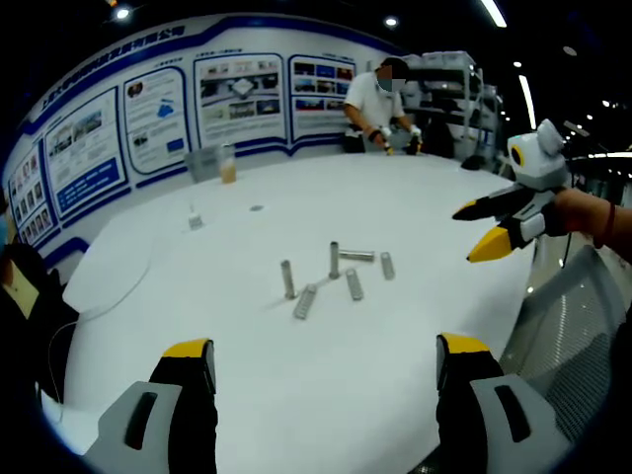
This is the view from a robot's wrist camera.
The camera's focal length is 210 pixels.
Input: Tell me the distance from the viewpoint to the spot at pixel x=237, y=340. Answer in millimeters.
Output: I'd estimate 217 millimeters.
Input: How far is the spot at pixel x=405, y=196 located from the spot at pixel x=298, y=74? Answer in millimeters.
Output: Close to 2176 millimeters.
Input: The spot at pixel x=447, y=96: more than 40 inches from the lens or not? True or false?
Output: true
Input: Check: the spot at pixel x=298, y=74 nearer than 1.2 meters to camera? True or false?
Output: false
